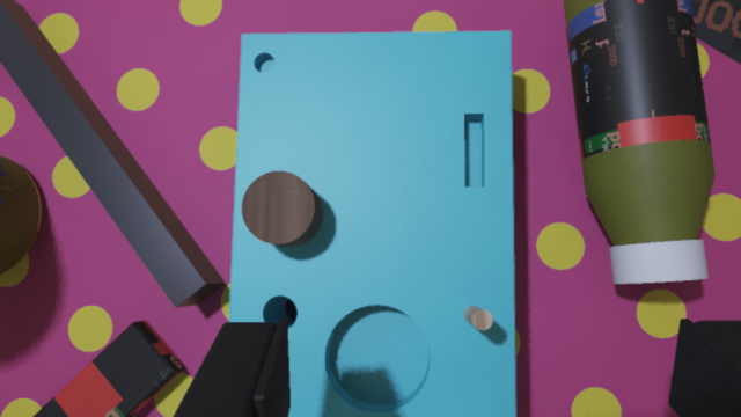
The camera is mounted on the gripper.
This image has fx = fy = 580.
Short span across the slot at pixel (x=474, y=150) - 7 millimetres
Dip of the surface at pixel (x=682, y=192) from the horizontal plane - 22 degrees
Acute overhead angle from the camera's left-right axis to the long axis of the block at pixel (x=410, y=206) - 89 degrees
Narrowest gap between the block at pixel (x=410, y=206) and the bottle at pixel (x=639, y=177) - 24 millimetres
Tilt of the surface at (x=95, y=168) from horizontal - 0 degrees
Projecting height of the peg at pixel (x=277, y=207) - 19 millimetres
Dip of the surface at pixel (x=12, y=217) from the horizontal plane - 90 degrees
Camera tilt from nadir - 8 degrees
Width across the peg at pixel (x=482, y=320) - 6 millimetres
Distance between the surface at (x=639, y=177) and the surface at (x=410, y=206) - 76 millimetres
